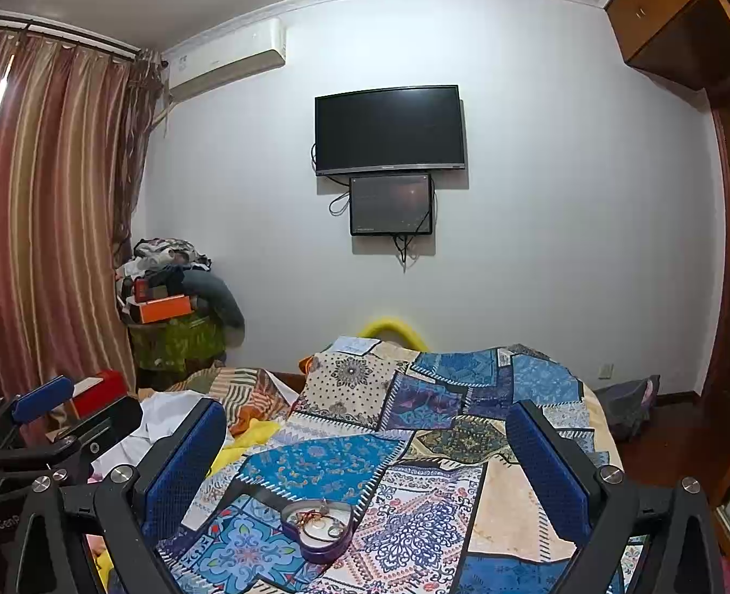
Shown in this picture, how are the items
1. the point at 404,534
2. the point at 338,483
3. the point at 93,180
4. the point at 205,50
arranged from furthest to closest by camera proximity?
the point at 205,50 → the point at 93,180 → the point at 338,483 → the point at 404,534

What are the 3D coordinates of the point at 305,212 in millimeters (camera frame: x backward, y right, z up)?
(-1704, -313, 448)

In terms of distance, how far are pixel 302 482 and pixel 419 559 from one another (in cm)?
24.3

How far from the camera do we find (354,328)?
176.2 cm

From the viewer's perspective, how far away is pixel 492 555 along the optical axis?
27.2 cm

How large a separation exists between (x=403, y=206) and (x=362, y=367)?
90.5 cm

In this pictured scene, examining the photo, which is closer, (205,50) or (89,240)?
(89,240)

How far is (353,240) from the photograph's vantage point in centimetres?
167.3

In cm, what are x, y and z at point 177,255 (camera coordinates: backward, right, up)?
(-164.5, -104.1, 23.8)

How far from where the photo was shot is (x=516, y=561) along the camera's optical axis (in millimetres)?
254

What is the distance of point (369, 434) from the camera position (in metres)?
0.651

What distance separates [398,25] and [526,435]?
6.618 feet

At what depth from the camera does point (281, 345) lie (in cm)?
188.2

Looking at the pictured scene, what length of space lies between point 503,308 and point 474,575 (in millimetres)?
1451

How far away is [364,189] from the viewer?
153.7cm

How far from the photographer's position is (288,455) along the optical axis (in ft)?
1.700

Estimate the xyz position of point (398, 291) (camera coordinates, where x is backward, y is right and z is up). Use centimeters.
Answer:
(-166.9, 16.9, 3.0)

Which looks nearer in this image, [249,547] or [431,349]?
[249,547]

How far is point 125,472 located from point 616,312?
6.359ft

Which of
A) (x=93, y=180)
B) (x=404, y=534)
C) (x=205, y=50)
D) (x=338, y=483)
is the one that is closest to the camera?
(x=404, y=534)

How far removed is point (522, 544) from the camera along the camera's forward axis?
28.6 centimetres

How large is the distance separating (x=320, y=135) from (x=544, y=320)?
1.465 m
